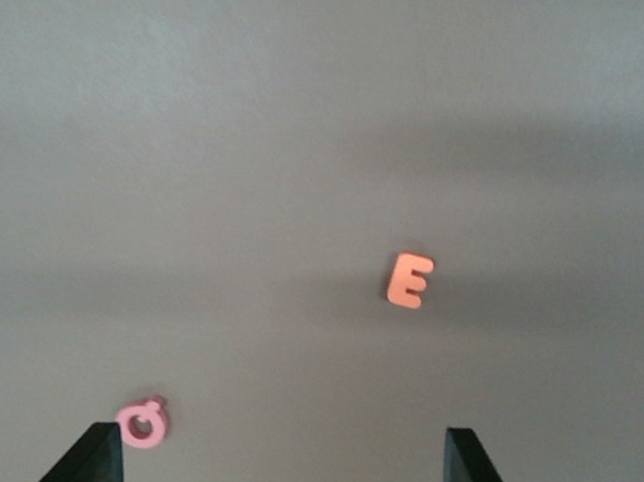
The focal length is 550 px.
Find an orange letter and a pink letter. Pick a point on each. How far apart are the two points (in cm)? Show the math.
Orange letter: pixel (408, 280), depth ≈ 32.4 cm
Pink letter: pixel (143, 424), depth ≈ 36.9 cm
Difference across the image ≈ 19.8 cm
Depth difference = 36.9 − 32.4 = 4.5 cm
Total distance = √(difference across the image² + depth difference²) = √(19.8² + 4.5²) = 20.3 cm
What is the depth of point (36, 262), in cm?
34.3
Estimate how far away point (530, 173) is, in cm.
31.3
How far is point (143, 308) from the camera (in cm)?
34.7
